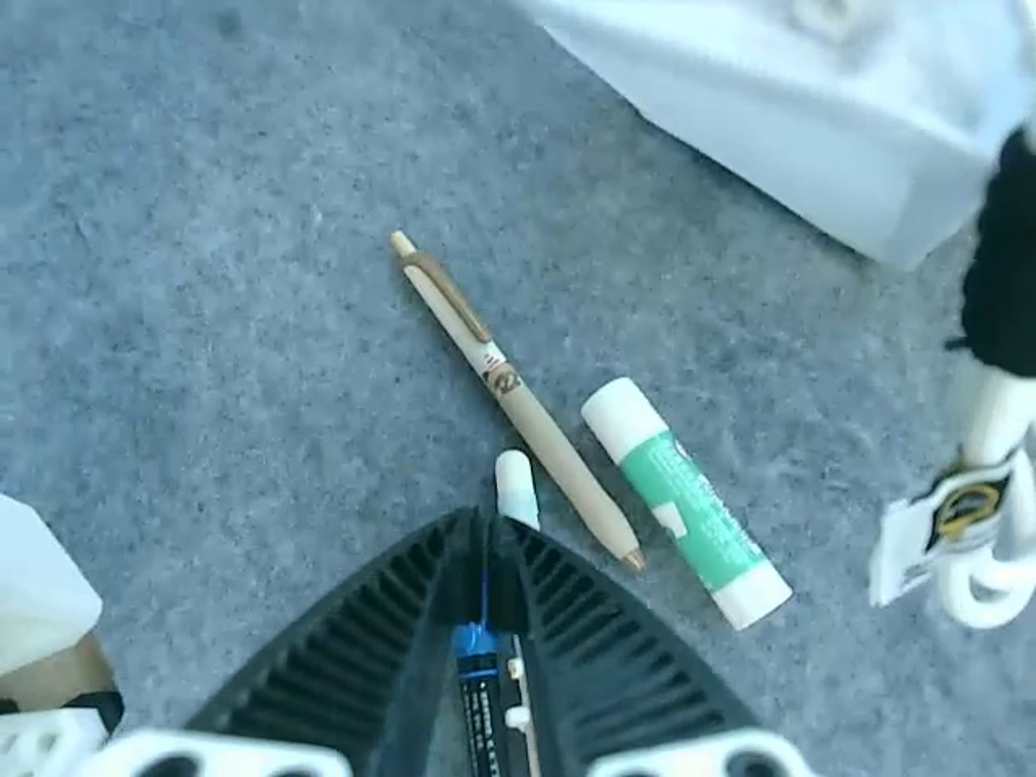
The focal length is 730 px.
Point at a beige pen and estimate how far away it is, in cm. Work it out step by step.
Position in the image: (510, 397)
Opposite edges: (391, 234), (641, 569)
Size in pixels = √((641 - 391)² + (569 - 234)²) = 418 px
True size ≈ 14.2 cm
Distance = focal length × true size / size in pixels = 730 × 14.2 / 418 = 24.8 cm
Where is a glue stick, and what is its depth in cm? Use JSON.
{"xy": [688, 528], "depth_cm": 21.0}
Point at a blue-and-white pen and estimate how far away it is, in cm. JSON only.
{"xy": [475, 662], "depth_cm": 20.0}
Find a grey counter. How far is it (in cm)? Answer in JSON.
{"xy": [195, 242], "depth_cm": 25.9}
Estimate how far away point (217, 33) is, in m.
0.303
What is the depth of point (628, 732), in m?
0.081
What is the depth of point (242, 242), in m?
0.261
